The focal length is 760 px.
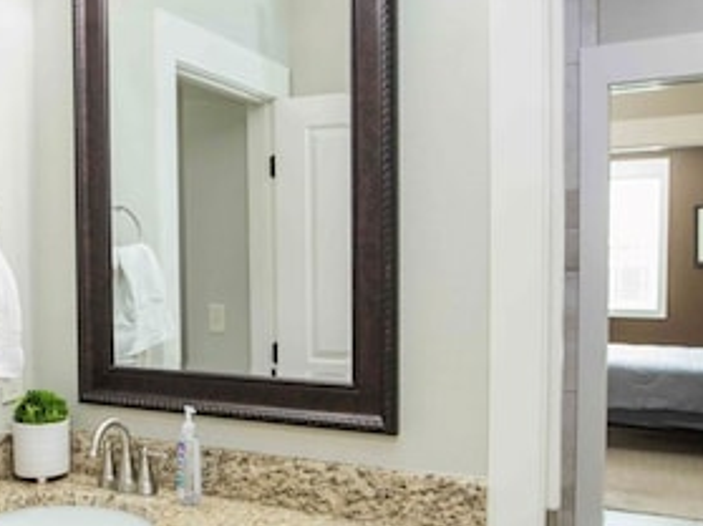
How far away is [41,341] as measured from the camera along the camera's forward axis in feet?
6.00

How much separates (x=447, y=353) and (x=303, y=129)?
55 centimetres

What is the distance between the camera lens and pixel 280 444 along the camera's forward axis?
1.59 m

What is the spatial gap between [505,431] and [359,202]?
0.51 m

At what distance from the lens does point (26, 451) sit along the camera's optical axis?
1.66 m

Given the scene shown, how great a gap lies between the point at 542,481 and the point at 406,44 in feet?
2.79

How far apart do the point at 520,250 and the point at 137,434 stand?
958 millimetres

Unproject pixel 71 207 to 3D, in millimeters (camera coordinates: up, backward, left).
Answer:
(136, -1794, 692)

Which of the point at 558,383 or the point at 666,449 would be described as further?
the point at 666,449

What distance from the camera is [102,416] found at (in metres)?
1.76

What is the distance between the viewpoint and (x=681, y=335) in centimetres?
740

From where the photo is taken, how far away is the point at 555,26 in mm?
1433

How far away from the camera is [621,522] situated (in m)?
4.32

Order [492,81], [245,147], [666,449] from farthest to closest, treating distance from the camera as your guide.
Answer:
[666,449] > [245,147] > [492,81]

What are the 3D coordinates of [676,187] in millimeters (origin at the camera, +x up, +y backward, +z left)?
(664, -7447, -2889)

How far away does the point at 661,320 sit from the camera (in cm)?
747

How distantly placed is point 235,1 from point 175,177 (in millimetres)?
409

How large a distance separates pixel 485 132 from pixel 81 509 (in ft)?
3.83

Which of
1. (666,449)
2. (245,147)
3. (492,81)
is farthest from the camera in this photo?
(666,449)

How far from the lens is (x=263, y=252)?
166 centimetres

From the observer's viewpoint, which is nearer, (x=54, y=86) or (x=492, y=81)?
(x=492, y=81)

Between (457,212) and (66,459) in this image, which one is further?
(66,459)

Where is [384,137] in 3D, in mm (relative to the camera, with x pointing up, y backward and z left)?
(237, -1480, -53)
